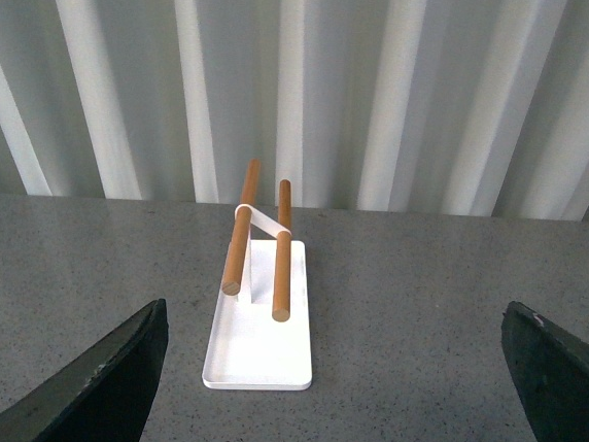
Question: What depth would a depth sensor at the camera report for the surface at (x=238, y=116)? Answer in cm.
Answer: 65.2 centimetres

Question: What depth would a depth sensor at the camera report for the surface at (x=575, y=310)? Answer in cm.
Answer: 51.3 centimetres

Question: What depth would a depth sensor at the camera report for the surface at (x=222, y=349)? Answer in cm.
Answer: 43.0 centimetres

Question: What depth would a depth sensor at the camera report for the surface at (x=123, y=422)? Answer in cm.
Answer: 7.8 centimetres

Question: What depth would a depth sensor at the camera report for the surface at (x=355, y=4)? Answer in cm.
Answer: 56.1 centimetres

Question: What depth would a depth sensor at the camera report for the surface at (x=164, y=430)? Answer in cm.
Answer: 35.4 centimetres

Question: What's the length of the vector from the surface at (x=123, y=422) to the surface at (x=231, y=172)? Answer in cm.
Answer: 63.1 centimetres

